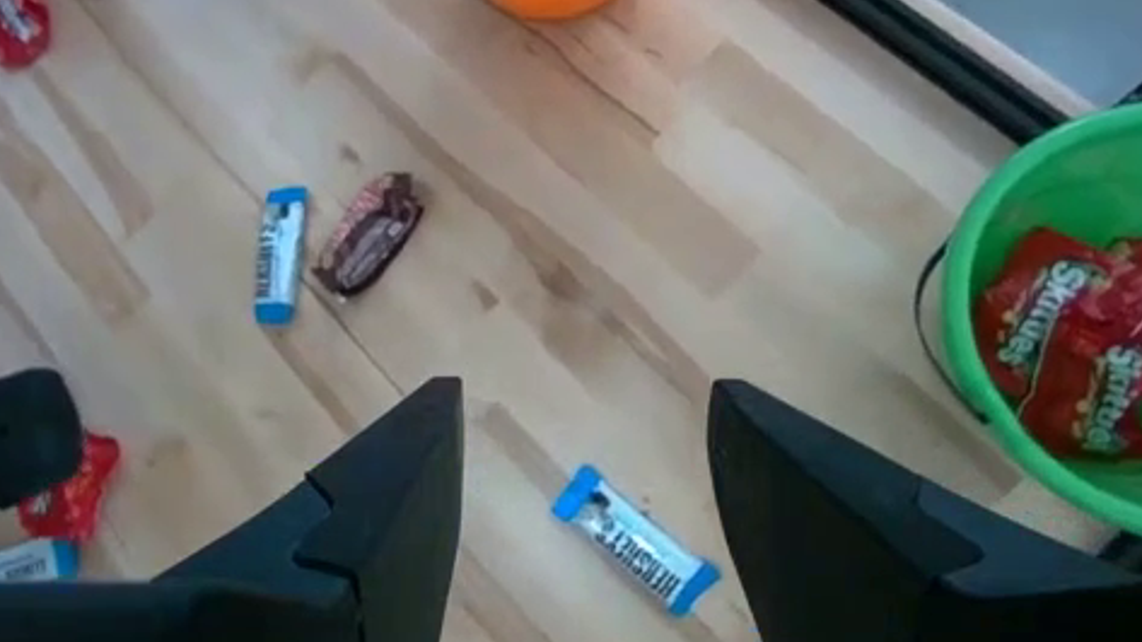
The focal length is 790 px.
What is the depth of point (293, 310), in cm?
52.4
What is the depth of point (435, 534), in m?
0.084
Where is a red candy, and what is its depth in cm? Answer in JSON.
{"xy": [61, 512], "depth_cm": 51.2}
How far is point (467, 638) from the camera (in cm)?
45.8
